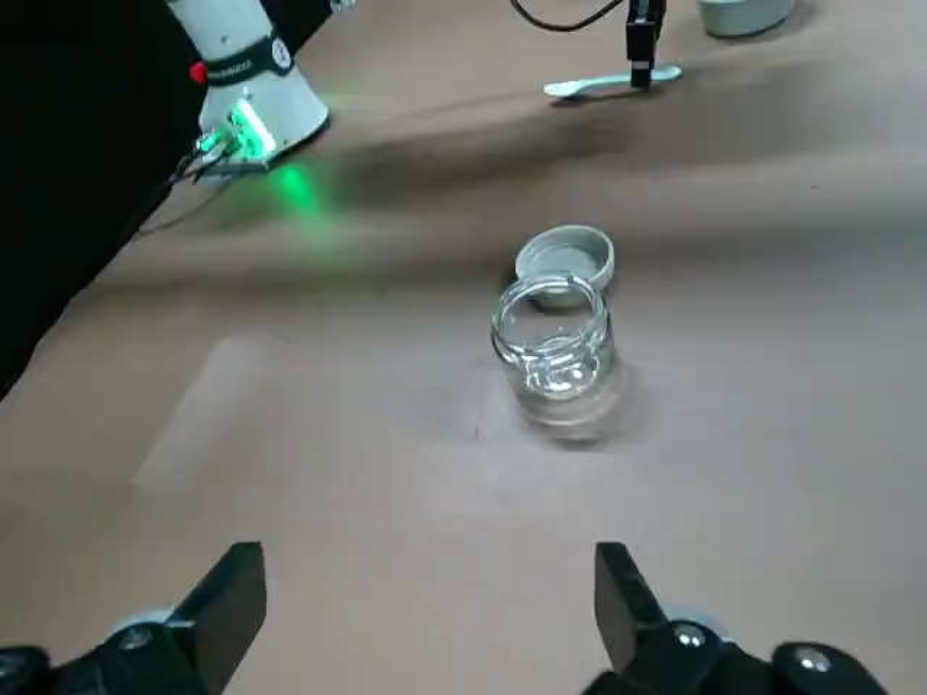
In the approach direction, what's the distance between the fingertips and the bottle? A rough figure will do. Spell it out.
Twenty-four centimetres.
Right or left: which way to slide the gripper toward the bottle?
Right.
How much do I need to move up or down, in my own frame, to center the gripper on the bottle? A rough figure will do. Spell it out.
Up: three centimetres.
